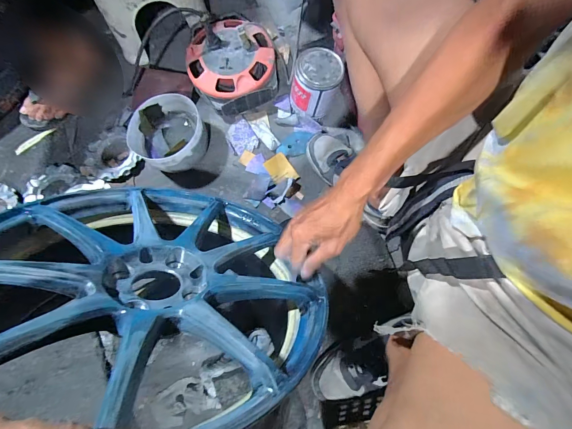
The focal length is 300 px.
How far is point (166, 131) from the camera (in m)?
0.648
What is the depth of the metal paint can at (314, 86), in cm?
69.6
